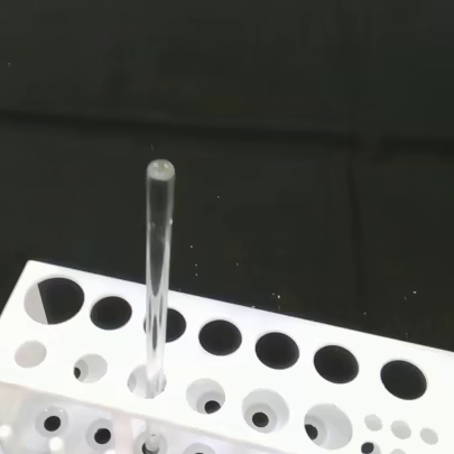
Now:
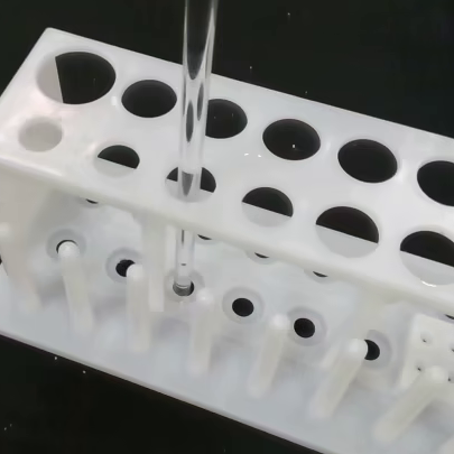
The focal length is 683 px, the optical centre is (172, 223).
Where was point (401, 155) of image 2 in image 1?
[301, 344]
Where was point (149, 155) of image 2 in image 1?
[114, 360]
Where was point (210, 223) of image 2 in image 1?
[164, 416]
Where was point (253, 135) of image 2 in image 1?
[191, 335]
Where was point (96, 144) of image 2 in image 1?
[73, 356]
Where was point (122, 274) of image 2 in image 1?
[100, 442]
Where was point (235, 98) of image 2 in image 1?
[176, 306]
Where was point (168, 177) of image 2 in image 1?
[130, 377]
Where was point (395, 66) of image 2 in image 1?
[305, 237]
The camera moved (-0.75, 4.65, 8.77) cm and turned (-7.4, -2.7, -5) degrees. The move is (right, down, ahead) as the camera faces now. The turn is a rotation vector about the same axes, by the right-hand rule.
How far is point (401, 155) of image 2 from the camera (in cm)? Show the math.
In image 1: (301, 344)
Lens distortion: small
With the camera's turn undone = (301, 344) rotated by (7.4, 2.7, 5) degrees = (325, 267)
Disparity in y = 267 - 155 = 112 px
Pixels from centre = 267 - 223 = 44 px
Depth = (focal length * move down - pixels from centre * move ahead) / disparity = (683 * 4.65 - 44 * 8.77) / 112 = (3175.95 - 385.88) / 112 = 2790.07 / 112 = 24.9 cm
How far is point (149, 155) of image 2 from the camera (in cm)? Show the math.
In image 1: (114, 360)
Lens distortion: small
With the camera's turn undone = (114, 360) rotated by (7.4, 2.7, 5) degrees = (139, 266)
Disparity in y = 266 - 155 = 111 px
Pixels from centre = 266 - 223 = 43 px
Depth = (focal length * move down - pixels from centre * move ahead) / disparity = (683 * 4.65 - 43 * 8.77) / 111 = (3175.95 - 377.11) / 111 = 2798.84 / 111 = 25.2 cm
